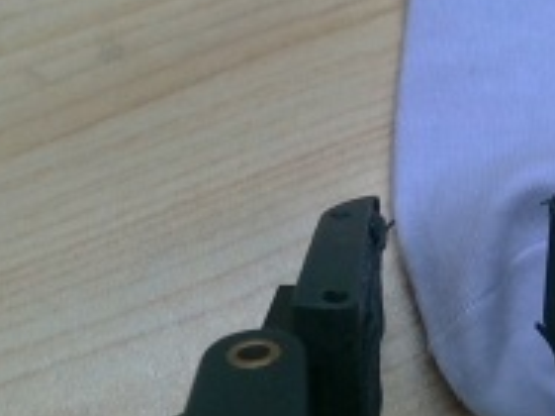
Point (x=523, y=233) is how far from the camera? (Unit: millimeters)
The camera is 99 millimeters from point (x=523, y=233).
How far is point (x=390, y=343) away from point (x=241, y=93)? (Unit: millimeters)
I'd say 61 millimeters.
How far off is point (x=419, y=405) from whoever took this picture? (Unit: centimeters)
Maybe 11.4 centimeters.
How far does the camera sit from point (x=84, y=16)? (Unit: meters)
The camera is 0.152 meters from point (x=84, y=16).
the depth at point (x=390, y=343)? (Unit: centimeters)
Depth: 11.8 centimeters.
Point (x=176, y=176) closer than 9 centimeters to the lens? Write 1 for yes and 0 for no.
0
